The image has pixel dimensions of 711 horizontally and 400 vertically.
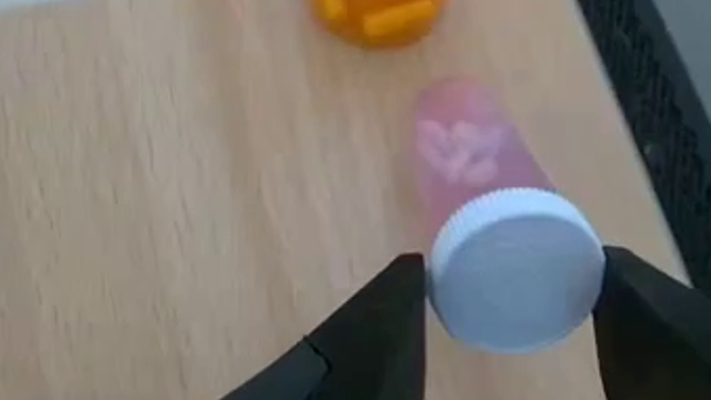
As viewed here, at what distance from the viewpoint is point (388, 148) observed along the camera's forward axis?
0.169 m

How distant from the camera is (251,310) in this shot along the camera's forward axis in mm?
159

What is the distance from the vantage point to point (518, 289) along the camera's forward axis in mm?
97

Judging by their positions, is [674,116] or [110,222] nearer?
[110,222]

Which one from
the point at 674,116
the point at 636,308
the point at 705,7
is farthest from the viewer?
the point at 705,7

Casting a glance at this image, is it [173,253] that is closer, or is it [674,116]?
[173,253]

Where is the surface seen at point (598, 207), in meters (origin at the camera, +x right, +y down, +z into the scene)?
(0.061, 0.002, 0.166)

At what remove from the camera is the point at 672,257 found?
0.164m

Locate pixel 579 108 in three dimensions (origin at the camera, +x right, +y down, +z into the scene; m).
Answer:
(0.059, -0.024, 0.173)

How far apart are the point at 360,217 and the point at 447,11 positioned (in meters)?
0.061

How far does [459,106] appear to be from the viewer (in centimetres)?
16.8

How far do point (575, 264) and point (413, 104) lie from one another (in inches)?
3.34

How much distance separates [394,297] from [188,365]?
0.271 feet

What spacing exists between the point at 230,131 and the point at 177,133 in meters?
0.012

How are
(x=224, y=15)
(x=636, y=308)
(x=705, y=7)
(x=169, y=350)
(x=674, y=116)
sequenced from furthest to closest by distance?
(x=705, y=7) > (x=674, y=116) > (x=224, y=15) > (x=169, y=350) > (x=636, y=308)

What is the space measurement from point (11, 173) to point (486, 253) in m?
0.119

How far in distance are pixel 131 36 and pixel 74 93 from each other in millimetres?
19

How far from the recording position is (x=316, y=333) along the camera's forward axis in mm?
78

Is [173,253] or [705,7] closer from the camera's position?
[173,253]

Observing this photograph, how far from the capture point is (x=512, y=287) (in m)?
0.097

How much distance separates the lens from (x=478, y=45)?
0.177 metres

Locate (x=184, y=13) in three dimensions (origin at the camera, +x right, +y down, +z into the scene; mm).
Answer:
(-43, -47, 176)

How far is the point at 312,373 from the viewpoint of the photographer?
0.224ft
